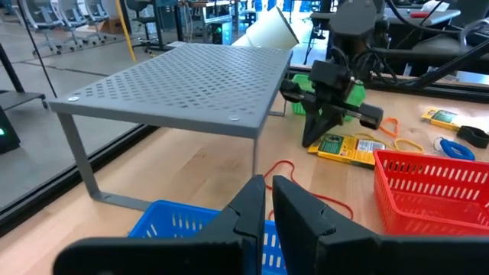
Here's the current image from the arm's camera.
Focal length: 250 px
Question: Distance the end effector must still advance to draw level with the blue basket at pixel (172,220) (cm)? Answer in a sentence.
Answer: Moving straight along its axis, the tool tip reaches the level of the blue basket at pixel (172,220) after 9.9 centimetres.

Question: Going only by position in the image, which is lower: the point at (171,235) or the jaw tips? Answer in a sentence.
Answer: The point at (171,235) is lower in the image.

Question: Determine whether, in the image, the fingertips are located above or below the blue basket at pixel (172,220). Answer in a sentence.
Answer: In the image, the fingertips are above the blue basket at pixel (172,220).

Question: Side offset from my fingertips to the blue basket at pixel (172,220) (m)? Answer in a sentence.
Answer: I need to move sideways to line up with the blue basket at pixel (172,220), and the move is 0.082 metres to the left.

